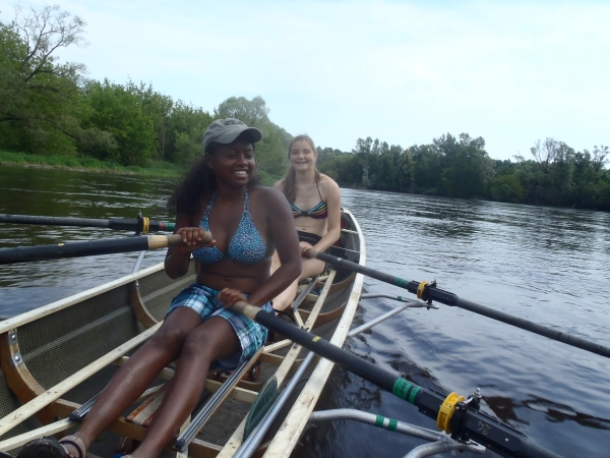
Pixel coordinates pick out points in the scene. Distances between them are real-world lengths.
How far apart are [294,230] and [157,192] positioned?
1985 cm

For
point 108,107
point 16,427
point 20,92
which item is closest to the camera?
point 16,427

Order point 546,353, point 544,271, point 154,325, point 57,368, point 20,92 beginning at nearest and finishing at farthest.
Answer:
point 57,368 < point 154,325 < point 546,353 < point 544,271 < point 20,92

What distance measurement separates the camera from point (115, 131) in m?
43.2

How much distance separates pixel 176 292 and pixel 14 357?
88.4 inches

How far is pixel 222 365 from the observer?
2688 millimetres

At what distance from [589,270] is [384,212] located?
13.5m

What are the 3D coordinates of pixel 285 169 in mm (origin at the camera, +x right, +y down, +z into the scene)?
(-277, -831, 6414)

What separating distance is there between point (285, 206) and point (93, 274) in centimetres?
524

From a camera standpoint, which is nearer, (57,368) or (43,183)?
(57,368)

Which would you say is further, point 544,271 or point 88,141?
point 88,141

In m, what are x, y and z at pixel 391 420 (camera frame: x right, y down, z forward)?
(0.49, 1.09, 2.61)

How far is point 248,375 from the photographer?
10.9 feet

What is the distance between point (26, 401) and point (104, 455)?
1.77 ft

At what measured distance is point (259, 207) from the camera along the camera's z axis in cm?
288

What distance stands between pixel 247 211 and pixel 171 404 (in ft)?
4.04

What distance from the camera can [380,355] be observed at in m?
5.06

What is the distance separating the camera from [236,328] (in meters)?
2.56

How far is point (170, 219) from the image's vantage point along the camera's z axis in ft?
44.1

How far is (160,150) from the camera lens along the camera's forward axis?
54.3 meters

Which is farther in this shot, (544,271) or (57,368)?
(544,271)

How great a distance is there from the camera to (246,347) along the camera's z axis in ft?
8.66

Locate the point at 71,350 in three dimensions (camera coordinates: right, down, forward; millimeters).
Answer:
(-1619, 843, 3186)
